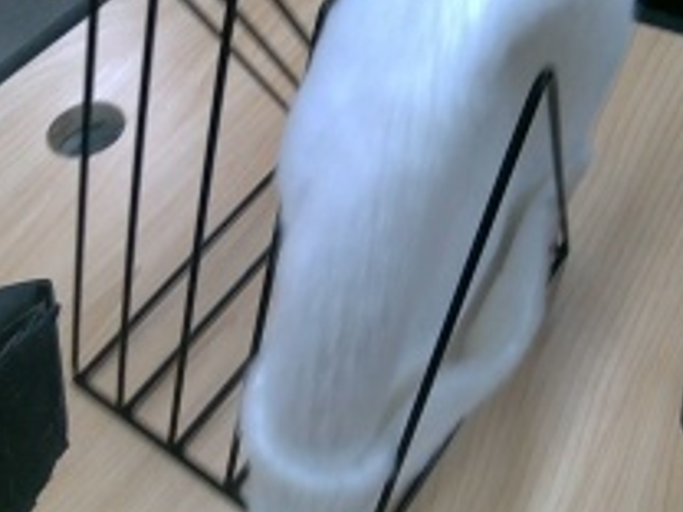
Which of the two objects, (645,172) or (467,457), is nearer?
(467,457)

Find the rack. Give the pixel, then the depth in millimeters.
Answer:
(159, 205), 390 millimeters

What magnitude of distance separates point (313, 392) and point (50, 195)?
25.4 cm

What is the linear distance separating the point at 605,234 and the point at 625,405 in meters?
0.09

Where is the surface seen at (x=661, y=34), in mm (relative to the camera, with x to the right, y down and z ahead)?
(198, -137, 456)

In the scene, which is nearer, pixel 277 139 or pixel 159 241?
pixel 159 241

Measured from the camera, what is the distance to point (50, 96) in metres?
0.45

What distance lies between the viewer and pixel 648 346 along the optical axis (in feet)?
1.07

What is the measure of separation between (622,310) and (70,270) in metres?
0.28

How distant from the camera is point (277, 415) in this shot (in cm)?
22.3

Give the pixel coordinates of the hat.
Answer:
(428, 205)

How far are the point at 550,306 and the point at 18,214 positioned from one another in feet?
0.94

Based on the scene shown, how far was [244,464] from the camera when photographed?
0.30 metres

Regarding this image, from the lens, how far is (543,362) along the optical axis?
1.062ft

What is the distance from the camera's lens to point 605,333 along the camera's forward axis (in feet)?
1.09

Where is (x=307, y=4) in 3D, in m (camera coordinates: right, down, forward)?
(-0.025, -0.173, 0.494)

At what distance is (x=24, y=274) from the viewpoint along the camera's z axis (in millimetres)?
367

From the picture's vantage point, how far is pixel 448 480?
11.54 inches
